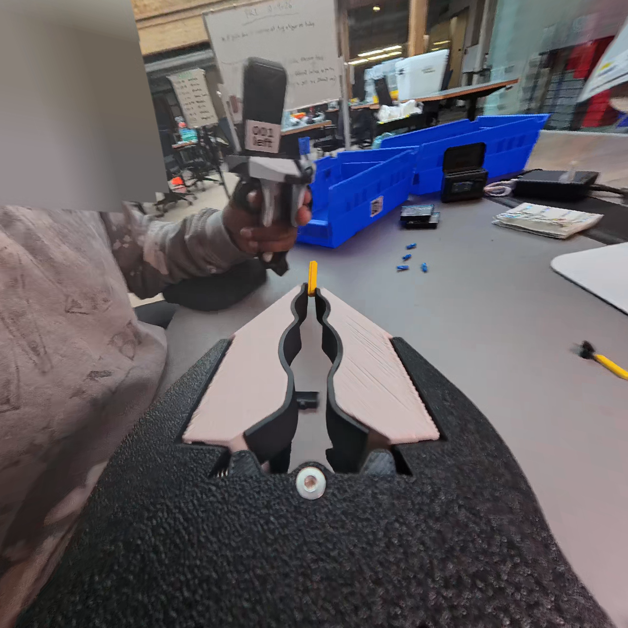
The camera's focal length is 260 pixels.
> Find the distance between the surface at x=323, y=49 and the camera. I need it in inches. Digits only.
76.1
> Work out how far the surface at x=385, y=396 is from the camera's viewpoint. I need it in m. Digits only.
0.074
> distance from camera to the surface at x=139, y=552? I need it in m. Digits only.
0.043
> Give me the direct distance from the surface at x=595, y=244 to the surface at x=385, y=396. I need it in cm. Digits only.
44.4
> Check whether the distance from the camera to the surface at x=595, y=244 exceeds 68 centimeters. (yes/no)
no
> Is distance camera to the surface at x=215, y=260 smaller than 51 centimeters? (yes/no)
yes
